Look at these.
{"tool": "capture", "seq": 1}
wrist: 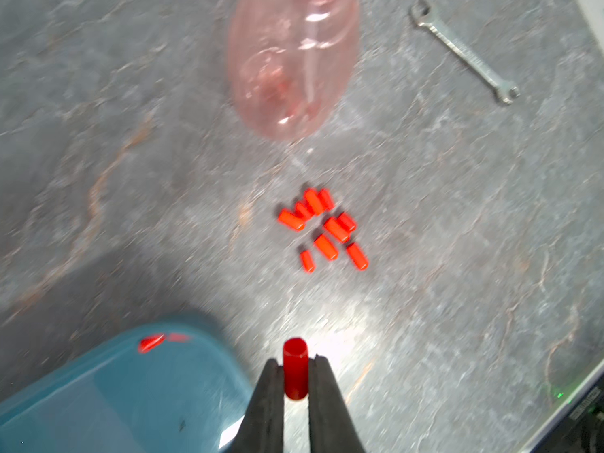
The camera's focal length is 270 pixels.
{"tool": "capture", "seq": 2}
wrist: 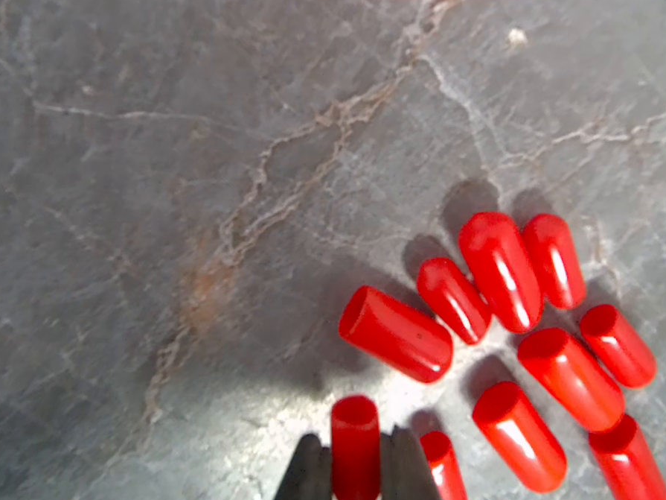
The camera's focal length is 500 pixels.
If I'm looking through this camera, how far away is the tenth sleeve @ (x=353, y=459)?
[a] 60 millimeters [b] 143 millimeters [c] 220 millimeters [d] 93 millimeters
d
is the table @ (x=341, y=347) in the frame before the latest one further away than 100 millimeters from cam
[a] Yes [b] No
a
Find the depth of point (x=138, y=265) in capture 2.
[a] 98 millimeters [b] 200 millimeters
a
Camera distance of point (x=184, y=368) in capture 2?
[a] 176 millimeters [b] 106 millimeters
b
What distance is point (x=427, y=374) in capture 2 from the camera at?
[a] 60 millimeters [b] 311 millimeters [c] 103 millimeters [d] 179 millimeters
c
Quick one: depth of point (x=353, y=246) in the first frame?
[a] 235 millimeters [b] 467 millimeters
a
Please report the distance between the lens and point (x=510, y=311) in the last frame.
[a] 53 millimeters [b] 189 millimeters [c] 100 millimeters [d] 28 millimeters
c
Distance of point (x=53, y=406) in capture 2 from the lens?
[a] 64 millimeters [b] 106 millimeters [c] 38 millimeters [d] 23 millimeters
b
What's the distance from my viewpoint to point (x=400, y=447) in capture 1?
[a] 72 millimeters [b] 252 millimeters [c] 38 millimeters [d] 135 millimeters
b
